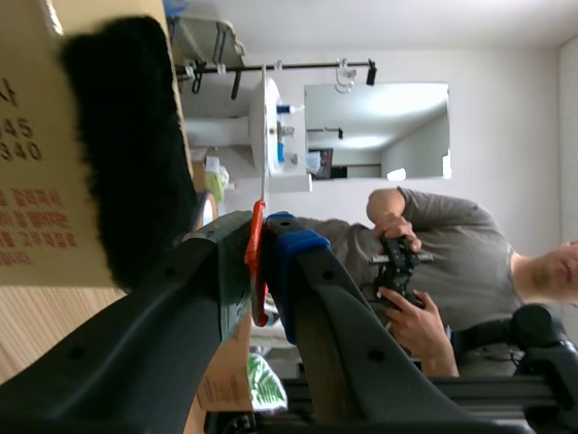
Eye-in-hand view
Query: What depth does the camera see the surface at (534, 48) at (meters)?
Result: 2.30 meters
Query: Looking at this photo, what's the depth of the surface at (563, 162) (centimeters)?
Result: 229 centimeters
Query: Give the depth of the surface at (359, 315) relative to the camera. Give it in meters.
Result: 0.07 meters
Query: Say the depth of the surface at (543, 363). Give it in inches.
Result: 30 inches
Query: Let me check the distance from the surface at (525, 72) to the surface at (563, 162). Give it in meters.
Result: 0.57 meters
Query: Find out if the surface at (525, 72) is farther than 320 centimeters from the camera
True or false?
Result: false
